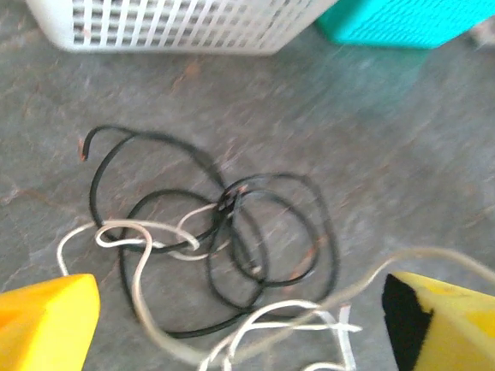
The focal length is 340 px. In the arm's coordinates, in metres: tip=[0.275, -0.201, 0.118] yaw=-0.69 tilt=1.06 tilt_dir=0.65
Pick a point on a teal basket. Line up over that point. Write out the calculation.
Teal basket: at (429, 1)
Going straight down, the gripper lands at: (165, 331)
Error right in the image ≈ 0.202 m
Error up in the image ≈ 0.278 m
Image right, in the arm's axes = (cos(yaw), sin(yaw)) = (cos(-0.69), sin(-0.69)) = (0.771, -0.637)
Image up, in the arm's axes = (-sin(yaw), cos(yaw)) = (0.637, 0.771)
Move = error right · image right + error up · image up = 0.202 · (0.771, -0.637) + 0.278 · (0.637, 0.771) = (0.333, 0.086) m
New position = tip + move = (0.275, -0.201) + (0.333, 0.086) = (0.608, -0.115) m
Distance to move = √(0.333² + 0.086²) = 0.344 m
Lined up to begin with (within 0.02 m)? 0.344 ≥ 0.02, so no
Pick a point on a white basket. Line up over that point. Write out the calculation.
White basket: at (223, 7)
Going straight down, the gripper lands at: (165, 331)
Error right in the image ≈ 0.005 m
Error up in the image ≈ 0.187 m
Image right, in the arm's axes = (cos(yaw), sin(yaw)) = (cos(-0.69), sin(-0.69)) = (0.771, -0.637)
Image up, in the arm's axes = (-sin(yaw), cos(yaw)) = (0.637, 0.771)
Move = error right · image right + error up · image up = 0.005 · (0.771, -0.637) + 0.187 · (0.637, 0.771) = (0.123, 0.141) m
New position = tip + move = (0.275, -0.201) + (0.123, 0.141) = (0.398, -0.060) m
Distance to move = √(0.123² + 0.141²) = 0.187 m
Lined up to begin with (within 0.02 m)? 0.187 ≥ 0.02, so no
